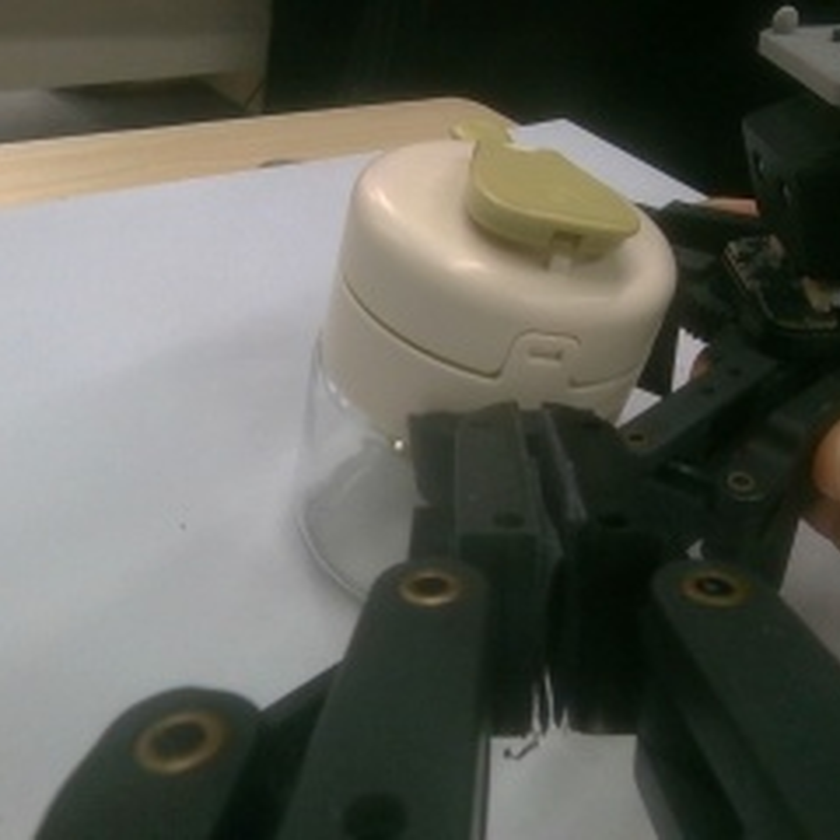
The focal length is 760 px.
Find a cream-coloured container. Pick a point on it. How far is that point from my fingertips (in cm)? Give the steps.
Where the fingertips would meet: at (520, 471), depth: about 11.4 cm
Cream-coloured container: at (502, 267), depth: about 15.2 cm
Forward = object depth - fingertip depth = 15.2 - 11.4 = 3.8 cm
Right of the fingertips: about 0.0 cm
Down from the fingertips: about -3.8 cm
Total distance = sqrt(forward^2 + right^2 + down^2) = sqrt(3.8^2 + 0.0^2 + (-3.8)^2) = 5.4 cm
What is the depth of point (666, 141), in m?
0.74
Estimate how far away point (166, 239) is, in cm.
33.9
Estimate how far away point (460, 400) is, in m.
0.16
